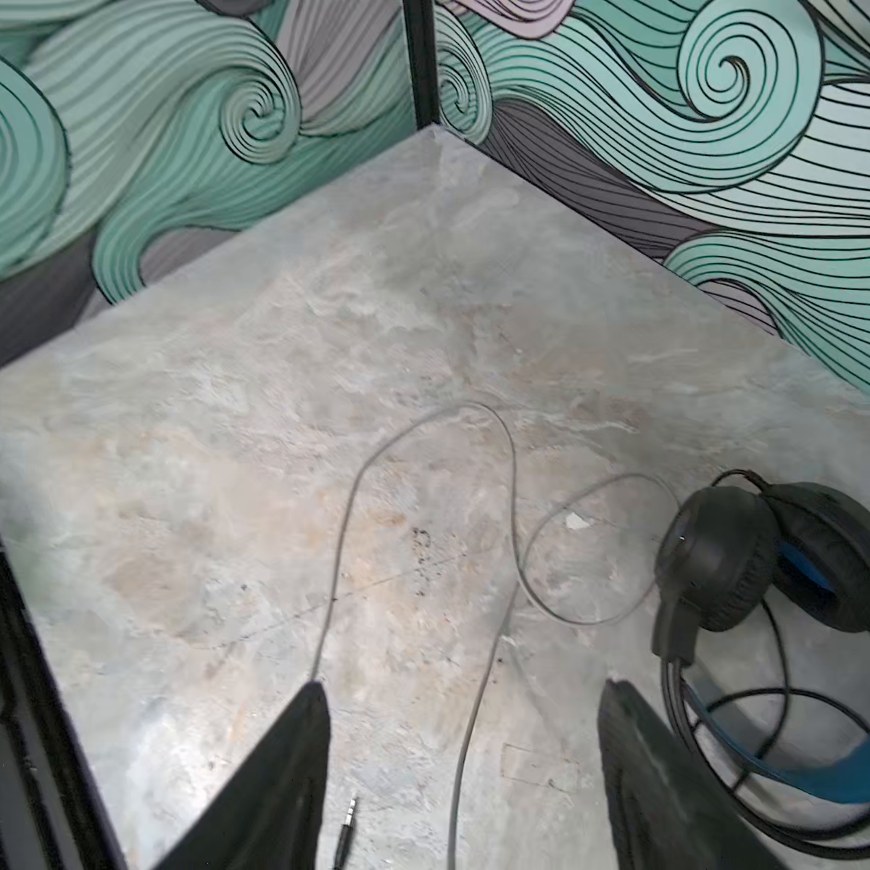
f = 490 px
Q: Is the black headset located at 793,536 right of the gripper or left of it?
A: right
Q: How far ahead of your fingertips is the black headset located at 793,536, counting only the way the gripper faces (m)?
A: 0.211 metres
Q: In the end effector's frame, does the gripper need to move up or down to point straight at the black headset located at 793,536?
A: down
